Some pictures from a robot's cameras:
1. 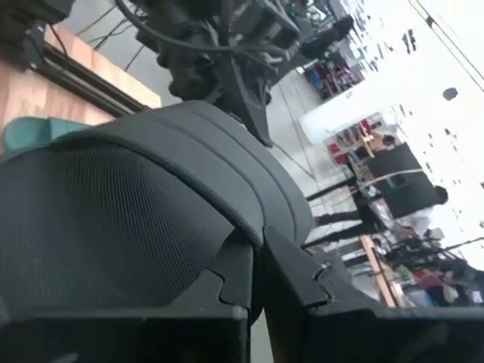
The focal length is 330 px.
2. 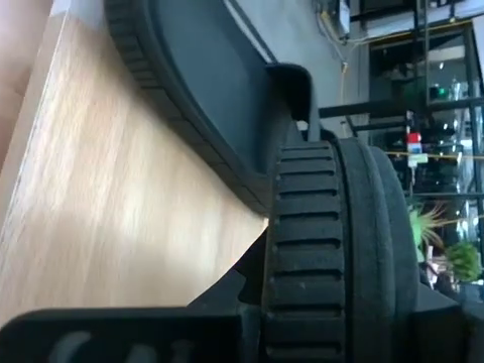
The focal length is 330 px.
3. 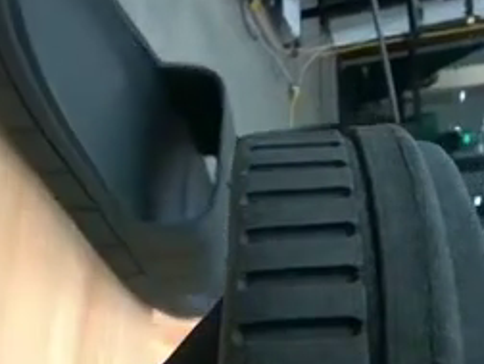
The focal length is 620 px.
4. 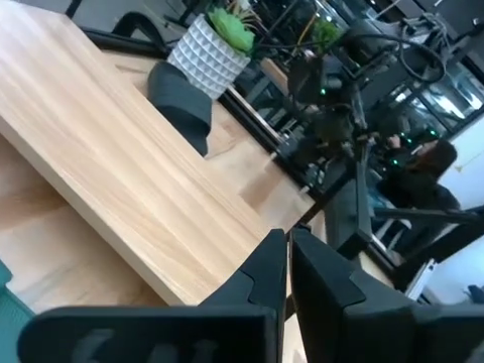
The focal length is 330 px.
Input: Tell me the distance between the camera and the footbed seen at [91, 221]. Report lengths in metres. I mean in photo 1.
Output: 0.11 metres.
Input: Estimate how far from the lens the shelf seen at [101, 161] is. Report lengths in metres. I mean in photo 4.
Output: 0.28 metres.
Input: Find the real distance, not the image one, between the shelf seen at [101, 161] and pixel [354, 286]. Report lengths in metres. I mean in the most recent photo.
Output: 0.26 metres.
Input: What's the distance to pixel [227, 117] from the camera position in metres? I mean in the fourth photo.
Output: 0.74 metres.
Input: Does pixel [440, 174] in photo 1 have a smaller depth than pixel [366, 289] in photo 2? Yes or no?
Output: No.
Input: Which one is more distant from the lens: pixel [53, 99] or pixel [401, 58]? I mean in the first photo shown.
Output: Pixel [401, 58].
